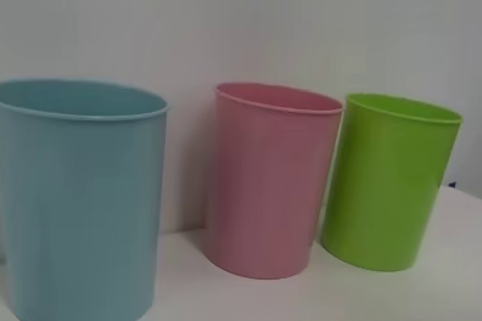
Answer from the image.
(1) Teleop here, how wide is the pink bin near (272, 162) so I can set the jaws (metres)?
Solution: 0.142 metres
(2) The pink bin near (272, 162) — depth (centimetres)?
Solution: 55.3 centimetres
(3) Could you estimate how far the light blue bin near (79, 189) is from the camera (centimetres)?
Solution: 40.6 centimetres
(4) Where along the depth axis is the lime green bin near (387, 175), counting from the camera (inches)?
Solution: 24.7 inches
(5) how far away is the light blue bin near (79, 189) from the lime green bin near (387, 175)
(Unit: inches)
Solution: 15.3 inches
